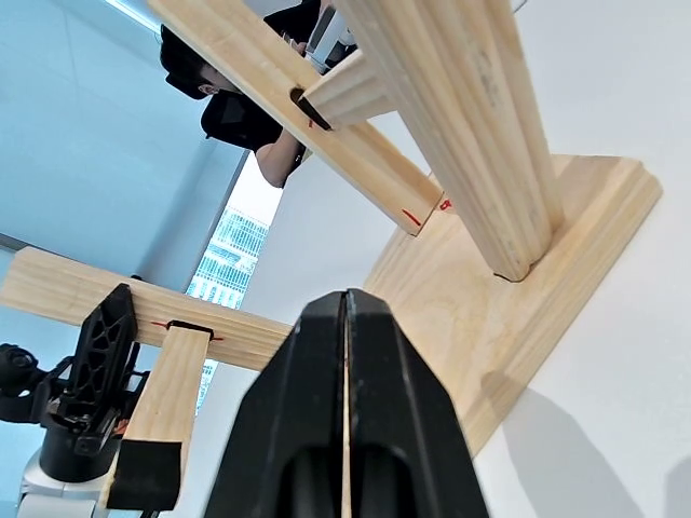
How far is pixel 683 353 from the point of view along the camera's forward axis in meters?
0.118

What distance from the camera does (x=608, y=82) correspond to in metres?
0.187

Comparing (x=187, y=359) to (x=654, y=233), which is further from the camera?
(x=187, y=359)

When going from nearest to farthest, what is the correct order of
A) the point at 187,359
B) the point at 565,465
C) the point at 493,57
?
1. the point at 493,57
2. the point at 565,465
3. the point at 187,359

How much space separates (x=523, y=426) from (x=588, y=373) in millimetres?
37

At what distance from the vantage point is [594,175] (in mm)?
143

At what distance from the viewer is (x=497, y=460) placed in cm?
15.5

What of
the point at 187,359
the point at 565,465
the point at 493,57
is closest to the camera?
the point at 493,57

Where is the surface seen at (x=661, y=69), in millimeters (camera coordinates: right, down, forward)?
(163, -108, 164)

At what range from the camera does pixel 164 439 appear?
0.163m

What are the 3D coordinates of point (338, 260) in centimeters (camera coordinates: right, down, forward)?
(-0.8, -2.1, 38.0)

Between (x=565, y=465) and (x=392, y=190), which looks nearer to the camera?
(x=565, y=465)

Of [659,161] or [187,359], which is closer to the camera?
[659,161]

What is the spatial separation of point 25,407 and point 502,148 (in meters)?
0.310

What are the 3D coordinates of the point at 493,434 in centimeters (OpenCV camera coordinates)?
(7.3, 7.6, 16.1)

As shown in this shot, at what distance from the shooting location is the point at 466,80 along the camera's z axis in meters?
0.097

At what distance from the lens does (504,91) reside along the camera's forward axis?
102mm

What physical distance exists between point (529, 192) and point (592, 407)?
92mm

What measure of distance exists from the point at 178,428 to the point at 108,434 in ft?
0.285

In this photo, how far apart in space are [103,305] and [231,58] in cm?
16.2

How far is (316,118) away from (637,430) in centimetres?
20.4

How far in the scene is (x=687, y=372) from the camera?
0.116 m

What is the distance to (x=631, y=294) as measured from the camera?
0.139 metres
